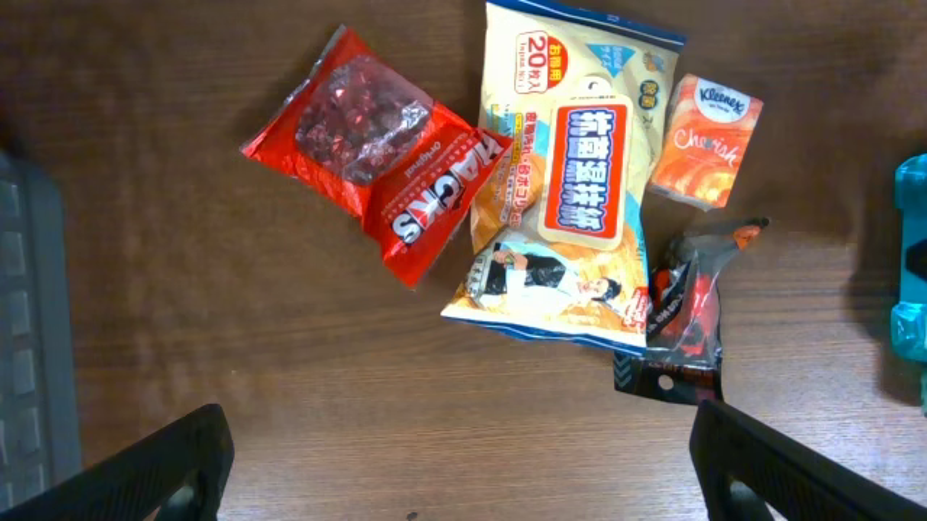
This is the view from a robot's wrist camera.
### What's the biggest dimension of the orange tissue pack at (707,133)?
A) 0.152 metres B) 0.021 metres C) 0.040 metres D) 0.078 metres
D

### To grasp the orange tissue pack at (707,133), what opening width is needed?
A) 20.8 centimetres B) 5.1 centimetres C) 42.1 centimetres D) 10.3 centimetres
B

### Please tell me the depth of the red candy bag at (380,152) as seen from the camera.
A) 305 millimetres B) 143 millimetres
A

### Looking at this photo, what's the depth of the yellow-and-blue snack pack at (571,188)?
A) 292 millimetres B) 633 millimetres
A

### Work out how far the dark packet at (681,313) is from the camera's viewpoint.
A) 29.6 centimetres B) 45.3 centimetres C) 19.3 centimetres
A

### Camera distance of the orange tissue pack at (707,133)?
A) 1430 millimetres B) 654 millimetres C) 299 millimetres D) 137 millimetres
C

